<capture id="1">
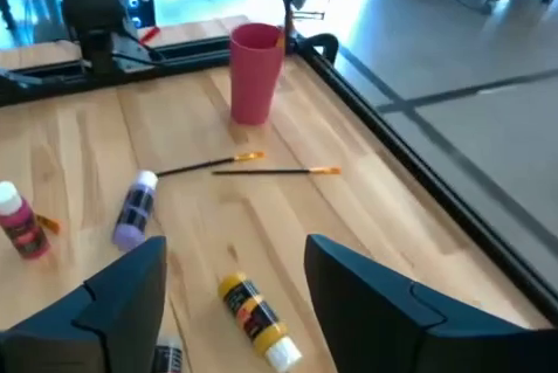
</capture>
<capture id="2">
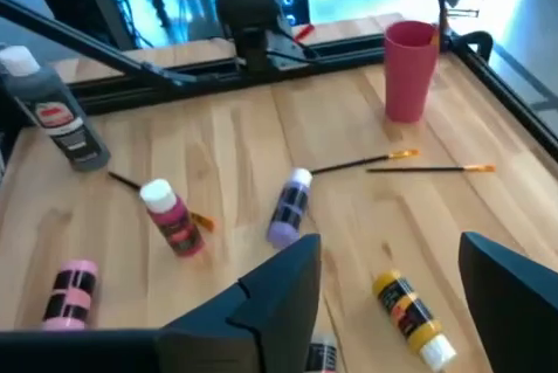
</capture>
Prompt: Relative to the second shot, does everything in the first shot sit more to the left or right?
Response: left

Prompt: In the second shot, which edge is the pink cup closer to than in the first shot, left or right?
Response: right

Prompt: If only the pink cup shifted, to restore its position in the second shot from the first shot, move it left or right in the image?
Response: right

